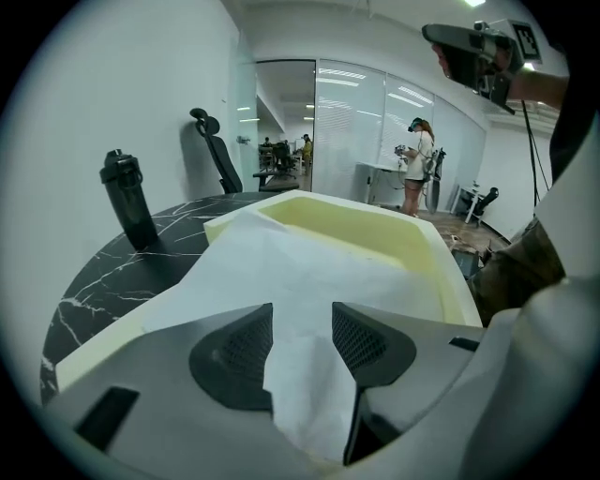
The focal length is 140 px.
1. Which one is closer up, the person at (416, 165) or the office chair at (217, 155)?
The office chair sits closer.
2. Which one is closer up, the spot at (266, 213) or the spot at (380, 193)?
The spot at (266, 213) sits closer.
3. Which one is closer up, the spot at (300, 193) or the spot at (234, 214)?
The spot at (234, 214) sits closer.
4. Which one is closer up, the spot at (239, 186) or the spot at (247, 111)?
The spot at (239, 186) sits closer.
